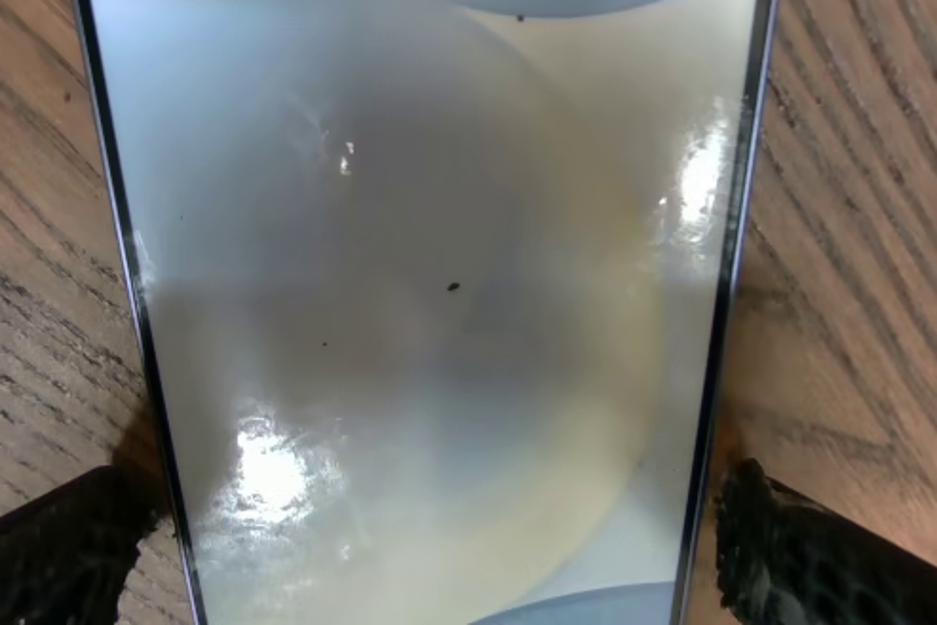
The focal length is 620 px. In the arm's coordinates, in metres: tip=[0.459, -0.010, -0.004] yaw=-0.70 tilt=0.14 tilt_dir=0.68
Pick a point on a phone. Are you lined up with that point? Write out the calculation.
Phone: pixel (428, 128)
Going straight down, the gripper lands at: (430, 498)
Gap right in the picture ≈ -0.001 m
Gap up in the picture ≈ 0.055 m
Picture right, in the arm's axes = (cos(yaw), sin(yaw)) = (cos(-0.70), sin(-0.70)) = (0.765, -0.644)
Picture up, in the arm's axes = (-sin(yaw), cos(yaw)) = (0.644, 0.765)
Move = gap right · picture right + gap up · picture up = -0.001 · (0.765, -0.644) + 0.055 · (0.644, 0.765) = (0.035, 0.043) m
New position = tip + move = (0.459, -0.010) + (0.035, 0.043) = (0.494, 0.033) m
Distance to move = √(0.035² + 0.043²) = 0.055 m
Lined up (within 0.02 m)? 0.055 ≥ 0.02, so no
